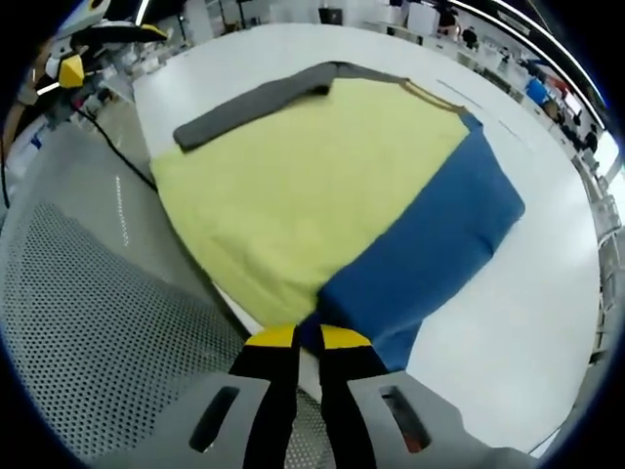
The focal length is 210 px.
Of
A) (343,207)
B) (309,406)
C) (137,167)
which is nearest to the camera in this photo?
(309,406)

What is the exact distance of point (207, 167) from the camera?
0.618ft

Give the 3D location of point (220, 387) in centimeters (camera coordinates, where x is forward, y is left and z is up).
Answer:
(5.2, 3.0, -5.2)

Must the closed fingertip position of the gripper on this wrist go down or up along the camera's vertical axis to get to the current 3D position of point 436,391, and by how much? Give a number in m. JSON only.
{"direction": "down", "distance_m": 0.054}

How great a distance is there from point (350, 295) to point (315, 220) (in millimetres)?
64

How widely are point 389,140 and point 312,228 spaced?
13.5 centimetres

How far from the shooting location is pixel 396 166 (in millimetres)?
176

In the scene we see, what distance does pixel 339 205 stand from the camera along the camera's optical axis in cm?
15.8

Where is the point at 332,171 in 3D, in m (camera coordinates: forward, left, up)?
(0.175, -0.021, 0.055)

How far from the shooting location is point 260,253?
0.143 metres

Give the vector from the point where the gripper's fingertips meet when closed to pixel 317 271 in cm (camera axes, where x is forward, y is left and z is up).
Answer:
(0.8, 0.5, 3.1)

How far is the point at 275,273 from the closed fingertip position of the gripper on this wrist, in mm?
45

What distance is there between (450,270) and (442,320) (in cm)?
3.8

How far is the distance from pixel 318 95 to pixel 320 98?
0.036 feet

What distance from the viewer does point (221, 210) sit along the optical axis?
162 mm

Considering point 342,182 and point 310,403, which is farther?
point 342,182

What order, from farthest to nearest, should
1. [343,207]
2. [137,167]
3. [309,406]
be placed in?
1. [137,167]
2. [343,207]
3. [309,406]

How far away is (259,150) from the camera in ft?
0.633

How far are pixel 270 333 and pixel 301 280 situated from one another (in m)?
0.044

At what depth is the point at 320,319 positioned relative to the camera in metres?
0.119

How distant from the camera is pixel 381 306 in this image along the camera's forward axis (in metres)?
0.105

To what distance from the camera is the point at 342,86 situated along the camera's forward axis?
0.259 m

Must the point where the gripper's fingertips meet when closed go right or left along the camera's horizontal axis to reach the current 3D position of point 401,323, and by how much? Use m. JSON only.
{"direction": "right", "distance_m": 0.042}

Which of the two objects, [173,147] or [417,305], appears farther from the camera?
[173,147]

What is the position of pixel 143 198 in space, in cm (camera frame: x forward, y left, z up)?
(18.9, 20.1, 4.4)

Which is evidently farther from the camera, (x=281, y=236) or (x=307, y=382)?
(x=281, y=236)

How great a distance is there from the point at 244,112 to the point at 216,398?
288mm
